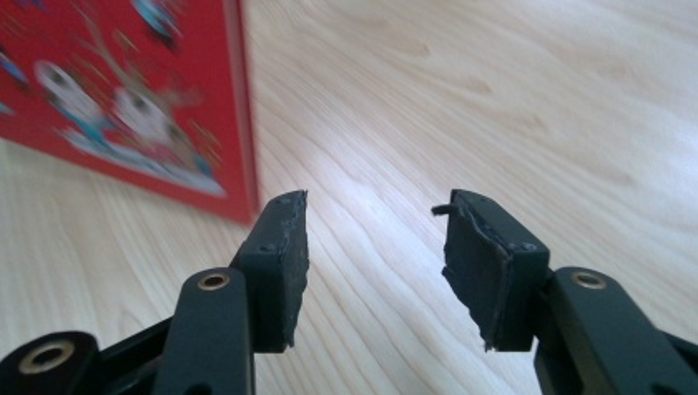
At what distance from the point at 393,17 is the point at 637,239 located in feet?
0.658

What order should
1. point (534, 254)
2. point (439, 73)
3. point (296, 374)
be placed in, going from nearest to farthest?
point (534, 254)
point (296, 374)
point (439, 73)

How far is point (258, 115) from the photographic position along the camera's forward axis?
8.78 inches

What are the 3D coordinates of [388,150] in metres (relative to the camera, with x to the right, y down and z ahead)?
(0.021, -0.026, 0.197)

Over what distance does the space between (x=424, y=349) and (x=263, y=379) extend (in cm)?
6.7

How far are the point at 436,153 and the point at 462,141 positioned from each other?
0.016 metres

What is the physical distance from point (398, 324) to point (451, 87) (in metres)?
0.141

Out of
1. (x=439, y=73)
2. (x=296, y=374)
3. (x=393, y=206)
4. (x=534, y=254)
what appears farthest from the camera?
(x=439, y=73)

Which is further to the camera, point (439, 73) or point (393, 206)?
point (439, 73)

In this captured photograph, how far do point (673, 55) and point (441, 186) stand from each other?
0.160 meters

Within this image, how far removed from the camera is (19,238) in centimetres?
19.9

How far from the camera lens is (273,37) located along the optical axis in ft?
0.860

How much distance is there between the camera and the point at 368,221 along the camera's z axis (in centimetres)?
17.7

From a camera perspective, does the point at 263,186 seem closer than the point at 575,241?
No

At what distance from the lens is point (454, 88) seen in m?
0.214

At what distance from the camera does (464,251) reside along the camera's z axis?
84 millimetres

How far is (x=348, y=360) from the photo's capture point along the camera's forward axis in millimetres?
146

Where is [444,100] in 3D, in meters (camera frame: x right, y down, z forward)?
(0.056, -0.057, 0.210)

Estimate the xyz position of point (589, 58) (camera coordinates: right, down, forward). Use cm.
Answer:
(14.2, -8.2, 21.3)

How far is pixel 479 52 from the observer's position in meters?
0.227

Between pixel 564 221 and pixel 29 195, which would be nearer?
pixel 564 221

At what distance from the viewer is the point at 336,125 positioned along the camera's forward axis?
21.1cm

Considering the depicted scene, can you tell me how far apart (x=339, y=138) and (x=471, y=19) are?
0.428ft
